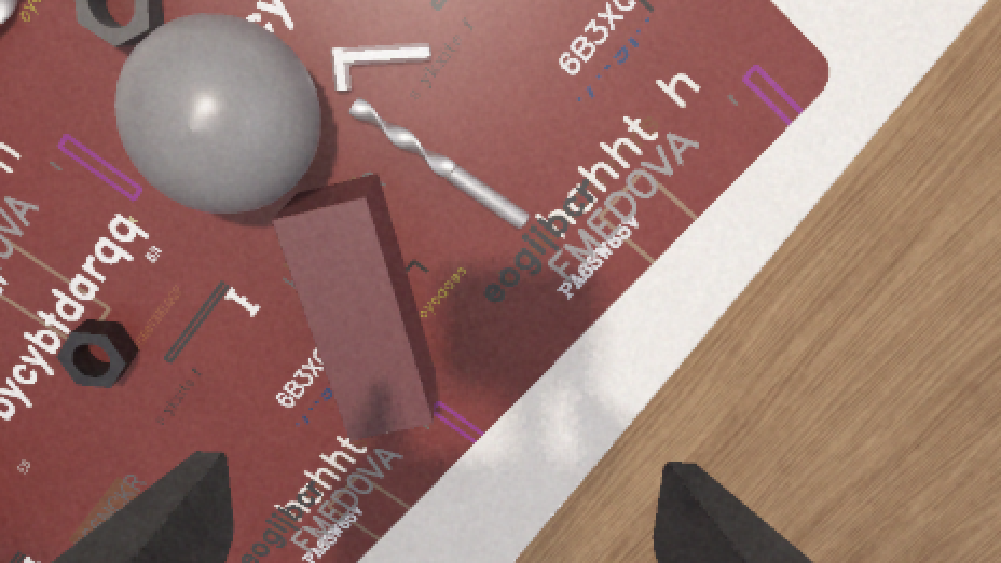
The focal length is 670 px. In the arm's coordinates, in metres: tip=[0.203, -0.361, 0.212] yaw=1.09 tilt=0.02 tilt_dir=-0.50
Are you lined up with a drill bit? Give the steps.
Drill bit: pixel (443, 167)
Going straight down, the gripper lands at: (451, 184)
Offset right in the image ≈ -0.003 m
Offset up in the image ≈ 0.008 m
Image right, in the arm's axes = (cos(yaw), sin(yaw)) = (cos(1.09), sin(1.09)) = (0.462, 0.887)
Image up, in the arm's axes = (-sin(yaw), cos(yaw)) = (-0.887, 0.462)
Move = offset right · image right + offset up · image up = -0.003 · (0.462, 0.887) + 0.008 · (-0.887, 0.462) = (-0.008, 0.001) m
Goal = tip + move = (0.203, -0.361) + (-0.008, 0.001) = (0.195, -0.360) m
Distance to move = √((-0.008)² + 0.001²) = 0.008 m
Lined up (within 0.02 m)? 0.008 < 0.02, so yes
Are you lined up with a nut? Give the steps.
Nut: pixel (98, 7)
Going straight down, the gripper lands at: (451, 184)
Offset right in the image ≈ -0.129 m
Offset up in the image ≈ 0.064 m
Image right, in the arm's axes = (cos(yaw), sin(yaw)) = (cos(1.09), sin(1.09)) = (0.462, 0.887)
Image up, in the arm's axes = (-sin(yaw), cos(yaw)) = (-0.887, 0.462)
Move = offset right · image right + offset up · image up = -0.129 · (0.462, 0.887) + 0.064 · (-0.887, 0.462) = (-0.116, -0.085) m
Goal = tip + move = (0.203, -0.361) + (-0.116, -0.085) = (0.087, -0.446) m
Distance to move = √((-0.116)² + (-0.085)²) = 0.144 m
Lined up (within 0.02 m)? 0.144 ≥ 0.02, so no
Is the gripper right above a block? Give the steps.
Block: pixel (359, 305)
Going straight down, the gripper lands at: (451, 184)
Offset right in the image ≈ -0.033 m
Offset up in the image ≈ -0.036 m
Image right, in the arm's axes = (cos(yaw), sin(yaw)) = (cos(1.09), sin(1.09)) = (0.462, 0.887)
Image up, in the arm's axes = (-sin(yaw), cos(yaw)) = (-0.887, 0.462)
Move = offset right · image right + offset up · image up = -0.033 · (0.462, 0.887) + (-0.036) · (-0.887, 0.462) = (0.017, -0.046) m
Goal = tip + move = (0.203, -0.361) + (0.017, -0.046) = (0.220, -0.407) m
Distance to move = √(0.017² + (-0.046)²) = 0.049 m
Lined up (within 0.02 m)? 0.049 ≥ 0.02, so no
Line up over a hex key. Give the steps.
Hex key: pixel (372, 57)
Going straight down, the gripper lands at: (451, 184)
Offset right in the image ≈ -0.030 m
Offset up in the image ≈ 0.050 m
Image right, in the arm's axes = (cos(yaw), sin(yaw)) = (cos(1.09), sin(1.09)) = (0.462, 0.887)
Image up, in the arm's axes = (-sin(yaw), cos(yaw)) = (-0.887, 0.462)
Move = offset right · image right + offset up · image up = -0.030 · (0.462, 0.887) + 0.050 · (-0.887, 0.462) = (-0.058, -0.004) m
Goal = tip + move = (0.203, -0.361) + (-0.058, -0.004) = (0.145, -0.365) m
Distance to move = √((-0.058)² + (-0.004)²) = 0.058 m
Already lined up (within 0.02 m)? 0.058 ≥ 0.02, so no
